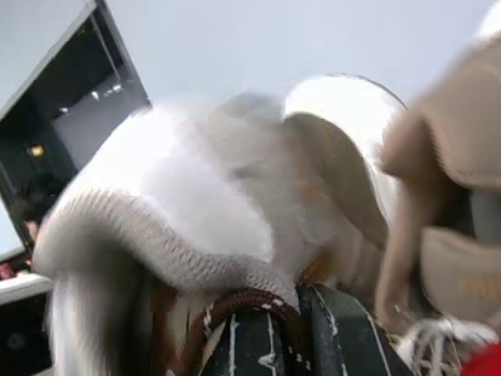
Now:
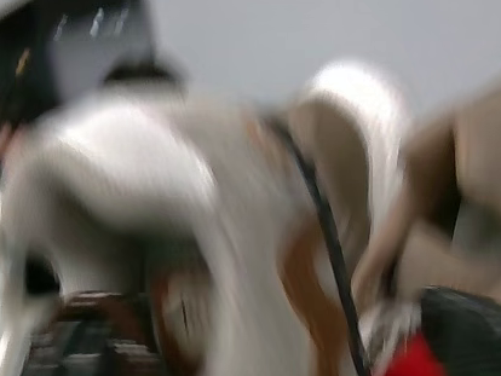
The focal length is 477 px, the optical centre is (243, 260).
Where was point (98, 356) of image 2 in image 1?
on the gripper
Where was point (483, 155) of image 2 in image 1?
[465, 136]
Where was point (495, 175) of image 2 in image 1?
[486, 154]
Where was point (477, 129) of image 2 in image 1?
[450, 111]
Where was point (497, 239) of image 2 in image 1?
out of view
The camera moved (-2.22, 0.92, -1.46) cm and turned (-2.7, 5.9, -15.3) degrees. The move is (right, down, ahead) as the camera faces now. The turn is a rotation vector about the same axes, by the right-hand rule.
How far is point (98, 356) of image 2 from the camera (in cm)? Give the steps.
Same point in image 1: it moves with the camera, so can't triangulate
Depth ≈ 7.3 cm
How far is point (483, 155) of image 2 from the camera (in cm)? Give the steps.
Same point in image 1: (465, 136)
Lens distortion: small
Without the rotation = (465, 136) rotated by (2.7, -5.9, 15.3) degrees = (437, 173)
Disparity in x = 437 - 483 = -46 px
Pixels from centre = 437 - 243 = 194 px
Depth = (focal length * move right - pixels from centre * move ahead) / disparity = (477 * (-2.22) - 194 * (-1.46)) / (-46) = (-1058.94 - (-283.24)) / (-46) = -775.7 / (-46) = 16.9 cm
